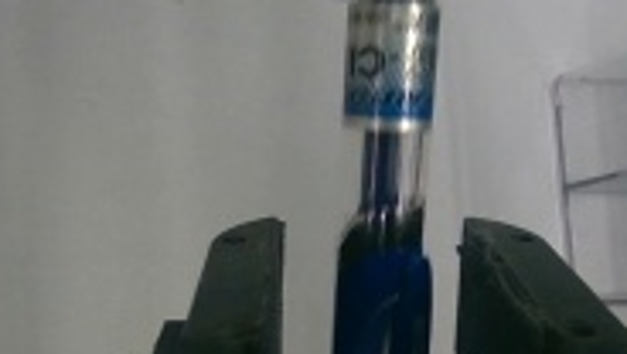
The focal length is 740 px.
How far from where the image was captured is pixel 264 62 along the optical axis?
0.25m

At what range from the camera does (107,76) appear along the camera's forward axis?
0.23 metres

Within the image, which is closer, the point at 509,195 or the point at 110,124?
the point at 110,124

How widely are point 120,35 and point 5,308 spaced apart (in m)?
0.09

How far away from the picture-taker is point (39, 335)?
21.3 centimetres

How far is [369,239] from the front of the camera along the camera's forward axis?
94mm

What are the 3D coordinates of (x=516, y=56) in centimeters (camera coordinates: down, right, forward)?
(-4.3, 7.3, 27.3)

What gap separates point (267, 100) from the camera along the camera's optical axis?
0.804ft

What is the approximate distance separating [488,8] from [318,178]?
0.300ft

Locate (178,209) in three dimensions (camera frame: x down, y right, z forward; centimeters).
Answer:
(1.0, -4.2, 23.1)

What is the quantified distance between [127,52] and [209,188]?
50 millimetres

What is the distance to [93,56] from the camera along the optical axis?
0.761 ft

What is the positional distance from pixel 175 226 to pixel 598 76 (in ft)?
0.50

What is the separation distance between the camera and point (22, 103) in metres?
0.22

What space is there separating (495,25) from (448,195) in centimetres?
6.6

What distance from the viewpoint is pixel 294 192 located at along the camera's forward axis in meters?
0.24

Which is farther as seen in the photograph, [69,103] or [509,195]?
[509,195]

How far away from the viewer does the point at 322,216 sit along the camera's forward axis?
9.56 inches

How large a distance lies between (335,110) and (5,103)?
4.07 inches

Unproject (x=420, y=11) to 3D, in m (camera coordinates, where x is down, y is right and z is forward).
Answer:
(-0.020, 0.013, 0.091)
